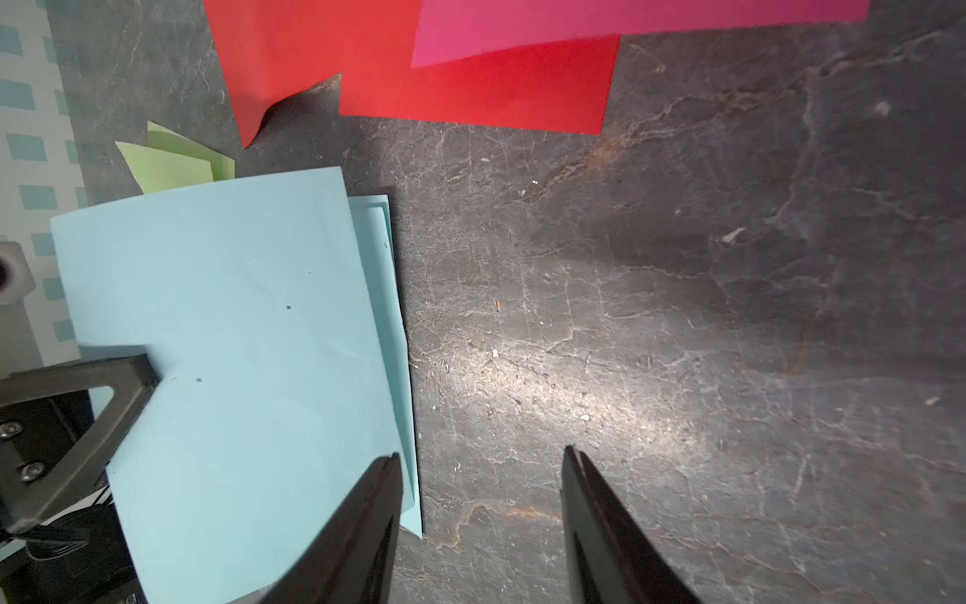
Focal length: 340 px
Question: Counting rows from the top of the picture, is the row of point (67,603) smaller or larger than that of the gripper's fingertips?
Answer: larger

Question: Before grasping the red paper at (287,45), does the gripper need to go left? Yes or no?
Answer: yes

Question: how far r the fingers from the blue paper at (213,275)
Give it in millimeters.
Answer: 174 mm

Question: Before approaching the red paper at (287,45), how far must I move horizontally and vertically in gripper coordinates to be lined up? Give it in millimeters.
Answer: left: 122 mm; up: 123 mm

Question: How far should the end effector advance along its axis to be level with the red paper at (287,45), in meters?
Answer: 0.194 m

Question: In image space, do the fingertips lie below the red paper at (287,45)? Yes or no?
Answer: yes

